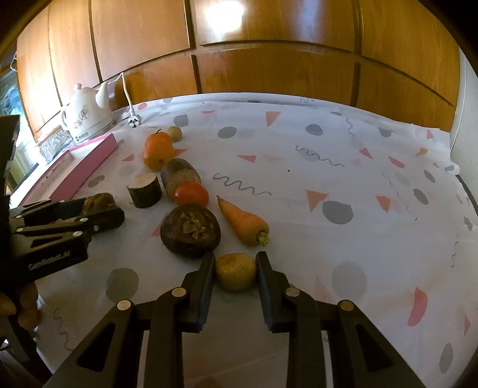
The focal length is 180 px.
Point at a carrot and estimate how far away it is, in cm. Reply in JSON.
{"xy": [251, 229], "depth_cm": 12.5}
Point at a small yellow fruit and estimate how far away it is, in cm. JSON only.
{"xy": [236, 270], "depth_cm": 10.3}
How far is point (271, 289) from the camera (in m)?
0.080
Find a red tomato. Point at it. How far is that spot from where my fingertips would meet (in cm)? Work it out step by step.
Where the fingertips would meet: pixel (236, 259), depth: about 12.9 cm
Red tomato: pixel (191, 192), depth: about 14.9 cm
Forward = object depth - fingertip depth = 14.9 - 12.9 = 2.0 cm
Right of the fingertips: about -3.7 cm
Down from the fingertips: about -5.0 cm
Straight-line distance = sqrt(forward^2 + right^2 + down^2) = sqrt(2.0^2 + (-3.7)^2 + (-5.0)^2) = 6.5 cm
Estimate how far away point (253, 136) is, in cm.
25.4
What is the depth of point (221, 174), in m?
0.198
